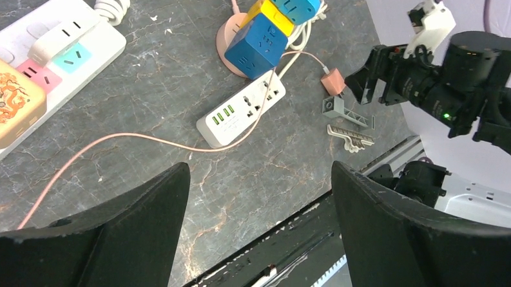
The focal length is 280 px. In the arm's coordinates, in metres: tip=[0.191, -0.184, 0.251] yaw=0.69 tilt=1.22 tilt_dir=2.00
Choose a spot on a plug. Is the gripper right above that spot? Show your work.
Plug: pixel (58, 40)
Going straight down, the gripper lands at: (146, 189)
Gap right in the image ≈ -0.107 m
Gap up in the image ≈ 0.120 m
Image right, in the arm's axes = (cos(yaw), sin(yaw)) = (cos(0.69), sin(0.69)) = (0.771, 0.637)
Image up, in the arm's axes = (-sin(yaw), cos(yaw)) = (-0.637, 0.771)
Move = gap right × image right + gap up × image up = -0.107 × (0.771, 0.637) + 0.120 × (-0.637, 0.771) = (-0.159, 0.024) m
Target = tip + move = (0.191, -0.184) + (-0.159, 0.024) = (0.032, -0.160) m
Distance to move = √((-0.159)² + 0.024²) = 0.161 m
Lined up (within 0.02 m)? 0.161 ≥ 0.02, so no
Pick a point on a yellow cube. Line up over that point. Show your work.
Yellow cube: pixel (263, 7)
Going straight down, the gripper lands at: (146, 189)
Gap right in the image ≈ 0.112 m
Gap up in the image ≈ 0.251 m
Image right, in the arm's axes = (cos(yaw), sin(yaw)) = (cos(0.69), sin(0.69)) = (0.771, 0.637)
Image up, in the arm's axes = (-sin(yaw), cos(yaw)) = (-0.637, 0.771)
Move = gap right × image right + gap up × image up = 0.112 × (0.771, 0.637) + 0.251 × (-0.637, 0.771) = (-0.074, 0.265) m
Target = tip + move = (0.191, -0.184) + (-0.074, 0.265) = (0.117, 0.081) m
Distance to move = √((-0.074)² + 0.265²) = 0.275 m
Lined up before the move (within 0.02 m)? 0.275 ≥ 0.02, so no
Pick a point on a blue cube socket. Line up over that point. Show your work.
Blue cube socket: pixel (255, 49)
Going straight down, the gripper lands at: (146, 189)
Gap right in the image ≈ 0.100 m
Gap up in the image ≈ 0.182 m
Image right, in the arm's axes = (cos(yaw), sin(yaw)) = (cos(0.69), sin(0.69)) = (0.771, 0.637)
Image up, in the arm's axes = (-sin(yaw), cos(yaw)) = (-0.637, 0.771)
Move = gap right × image right + gap up × image up = 0.100 × (0.771, 0.637) + 0.182 × (-0.637, 0.771) = (-0.039, 0.204) m
Target = tip + move = (0.191, -0.184) + (-0.039, 0.204) = (0.152, 0.020) m
Distance to move = √((-0.039)² + 0.204²) = 0.208 m
Lined up before the move (within 0.02 m)? 0.208 ≥ 0.02, so no
